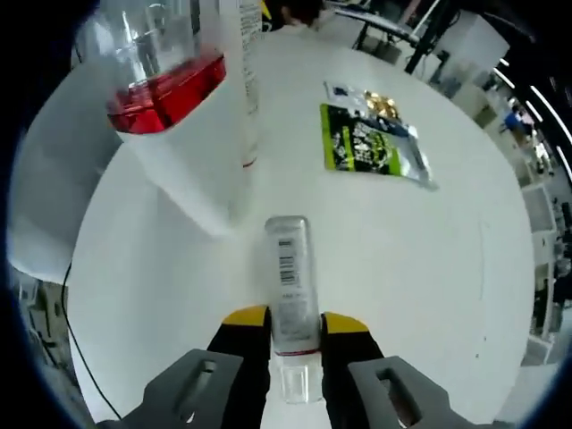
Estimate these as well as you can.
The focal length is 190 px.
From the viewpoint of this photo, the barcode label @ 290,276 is 10.1 cm away.
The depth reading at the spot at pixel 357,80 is 27.0 cm.
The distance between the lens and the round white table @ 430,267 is 16.6 cm.
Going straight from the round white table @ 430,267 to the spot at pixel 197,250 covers 23.1 cm.
